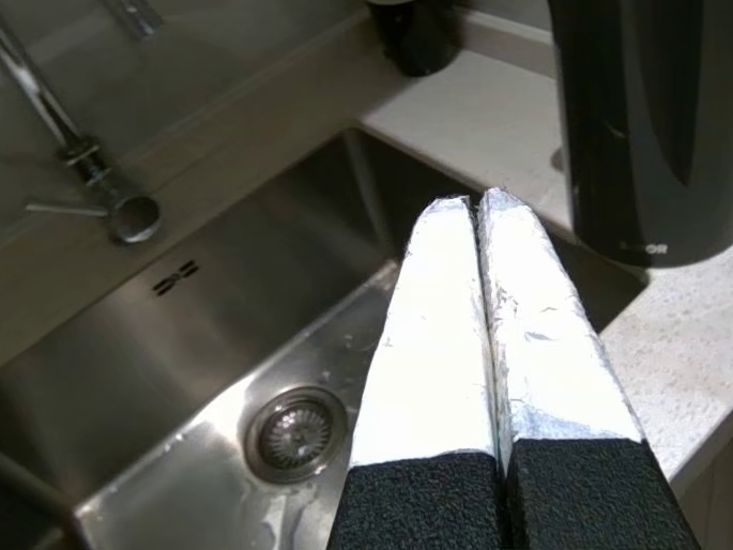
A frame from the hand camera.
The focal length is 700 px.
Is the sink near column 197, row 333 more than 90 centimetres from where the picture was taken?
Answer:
No
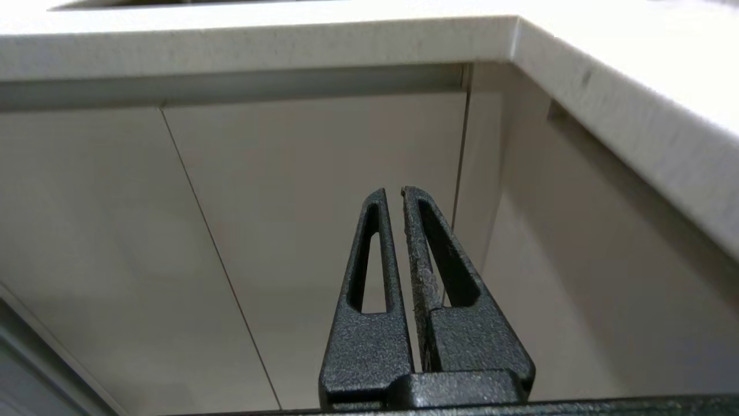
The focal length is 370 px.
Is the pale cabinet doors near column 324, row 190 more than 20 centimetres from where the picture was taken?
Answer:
Yes
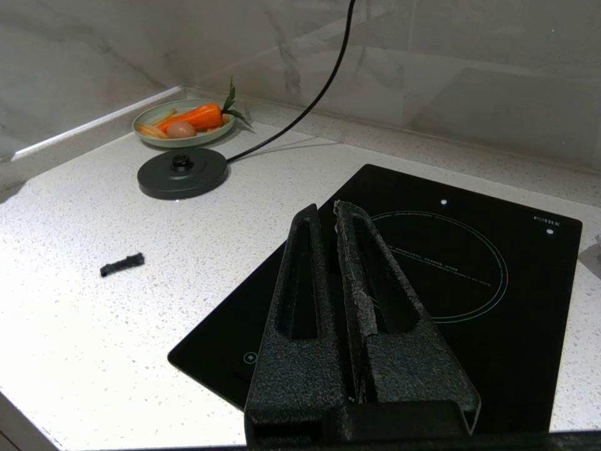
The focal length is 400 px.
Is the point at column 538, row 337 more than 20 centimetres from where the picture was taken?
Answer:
Yes
